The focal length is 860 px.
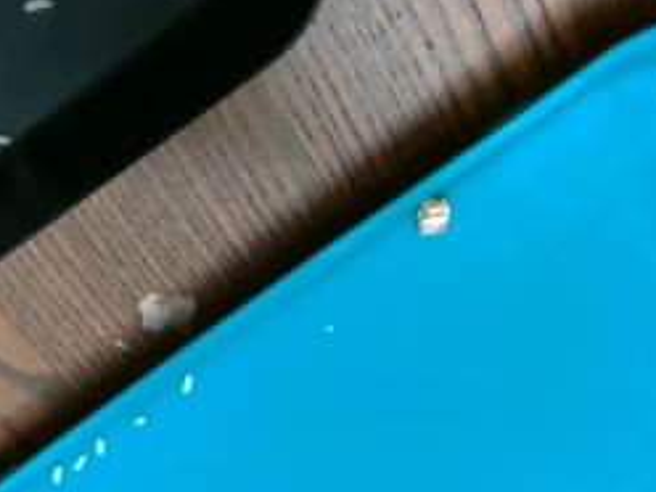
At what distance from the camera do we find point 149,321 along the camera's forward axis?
0.756 ft

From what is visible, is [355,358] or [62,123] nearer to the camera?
[62,123]

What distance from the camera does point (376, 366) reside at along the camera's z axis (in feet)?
0.801

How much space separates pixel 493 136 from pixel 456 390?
0.080 meters

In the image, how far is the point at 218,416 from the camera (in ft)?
0.792

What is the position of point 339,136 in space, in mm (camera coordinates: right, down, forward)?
(2, -27, 219)

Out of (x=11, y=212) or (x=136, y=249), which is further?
(x=136, y=249)

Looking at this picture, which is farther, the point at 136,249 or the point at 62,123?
the point at 136,249

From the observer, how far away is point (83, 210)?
214mm

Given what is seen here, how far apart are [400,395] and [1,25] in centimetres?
14.5

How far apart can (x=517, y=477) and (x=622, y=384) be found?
0.043 metres

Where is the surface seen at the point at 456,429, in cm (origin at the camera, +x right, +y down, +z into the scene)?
(3.8, 5.6, 26.0)

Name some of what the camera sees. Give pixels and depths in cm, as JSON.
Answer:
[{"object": "black tray", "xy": [11, 152], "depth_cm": 19.8}, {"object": "teal tray", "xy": [540, 469], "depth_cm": 27.3}, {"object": "crumb", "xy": [165, 313], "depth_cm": 23.0}]

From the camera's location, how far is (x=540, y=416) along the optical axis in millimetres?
264

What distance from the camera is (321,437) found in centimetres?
25.2

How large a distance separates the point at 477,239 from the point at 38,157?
114mm

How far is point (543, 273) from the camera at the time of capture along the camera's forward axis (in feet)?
0.795

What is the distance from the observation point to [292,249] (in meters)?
0.230
